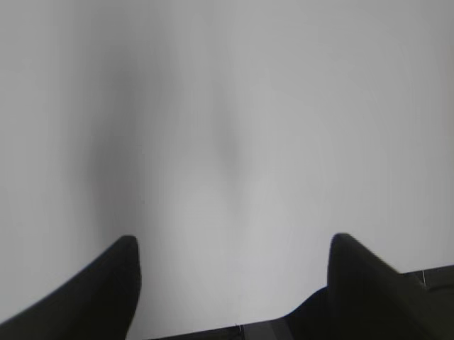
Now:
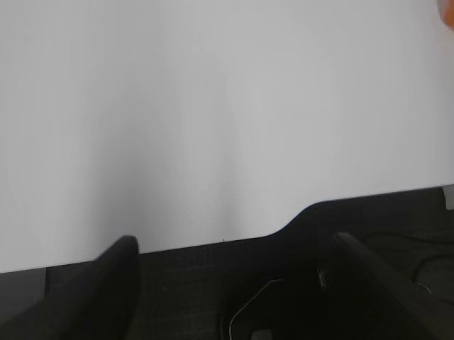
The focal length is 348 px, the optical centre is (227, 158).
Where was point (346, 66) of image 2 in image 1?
[369, 129]
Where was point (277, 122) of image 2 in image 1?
[291, 197]
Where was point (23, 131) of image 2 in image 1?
[30, 215]
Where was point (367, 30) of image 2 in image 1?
[398, 82]
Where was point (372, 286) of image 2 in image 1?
on the gripper
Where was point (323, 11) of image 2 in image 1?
[349, 59]
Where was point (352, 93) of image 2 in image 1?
[373, 161]
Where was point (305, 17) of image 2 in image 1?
[328, 67]
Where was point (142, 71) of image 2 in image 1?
[147, 142]
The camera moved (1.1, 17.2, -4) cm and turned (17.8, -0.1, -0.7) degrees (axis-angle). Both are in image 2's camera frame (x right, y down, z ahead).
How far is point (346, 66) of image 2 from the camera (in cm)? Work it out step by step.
Match in image 1: (369, 129)
Lens distortion: small
Corrected for the turn = (369, 129) rotated by (-17.8, 0.1, 0.7) degrees = (373, 240)
Shift in y = 240 − 66 = 174 px
Pixels from centre = 240 − 158 = 82 px
Depth = (focal length × move down − pixels from centre × move ahead) / shift = (348 × 17.2 − 82 × (-4)) / 174 = (5985.6 − (-328)) / 174 = 6313.6 / 174 = 36.3 cm
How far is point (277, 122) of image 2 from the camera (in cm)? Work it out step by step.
Match in image 1: (291, 197)
Lens distortion: small
Corrected for the turn = (291, 197) rotated by (-17.8, 0.1, 0.7) degrees = (296, 315)
Shift in y = 315 − 122 = 193 px
Pixels from centre = 315 − 158 = 157 px
Depth = (focal length × move down − pixels from centre × move ahead) / shift = (348 × 17.2 − 157 × (-4)) / 193 = (5985.6 − (-628)) / 193 = 6613.6 / 193 = 34.3 cm
